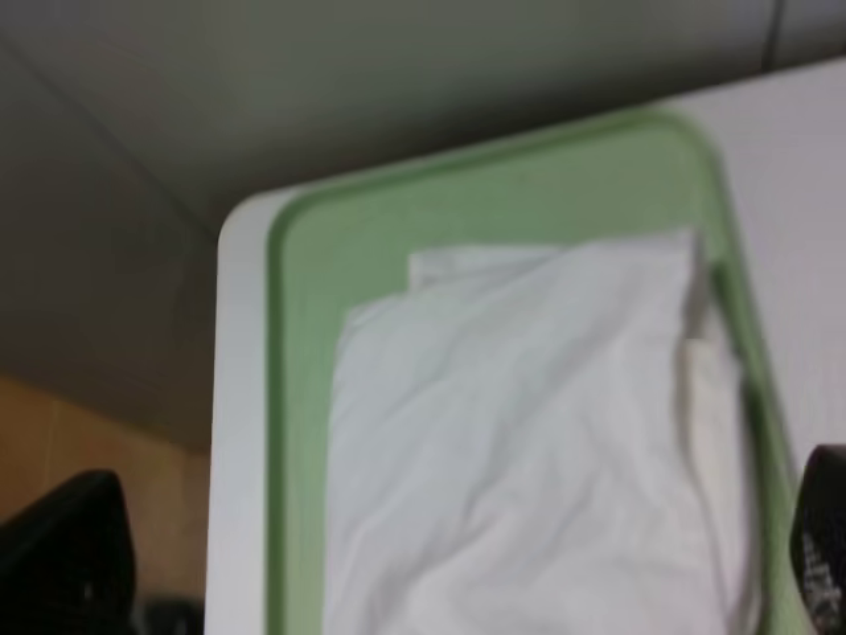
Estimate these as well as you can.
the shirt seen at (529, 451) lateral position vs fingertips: Right 0.046 m
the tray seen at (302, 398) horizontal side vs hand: Left
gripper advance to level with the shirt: 0.234 m
